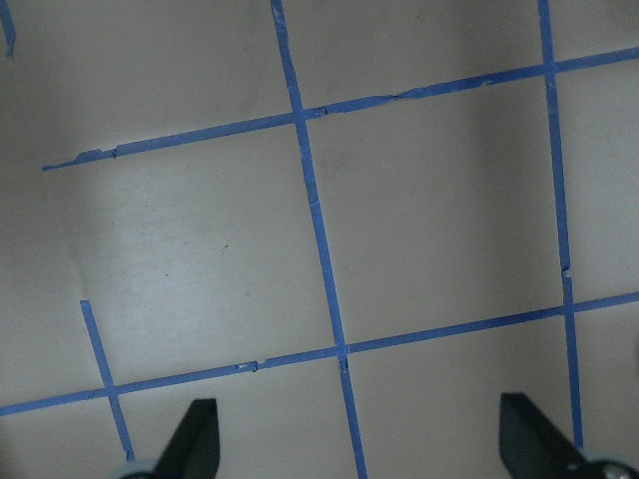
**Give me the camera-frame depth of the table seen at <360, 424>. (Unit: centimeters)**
about 50.3 centimeters

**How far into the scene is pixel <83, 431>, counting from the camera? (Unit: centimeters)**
about 50.0 centimeters

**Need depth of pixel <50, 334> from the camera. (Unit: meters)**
about 0.477 meters

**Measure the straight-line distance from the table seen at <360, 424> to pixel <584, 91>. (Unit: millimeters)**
about 404 millimeters

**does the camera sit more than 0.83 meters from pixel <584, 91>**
no

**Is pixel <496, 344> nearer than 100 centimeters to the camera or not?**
yes

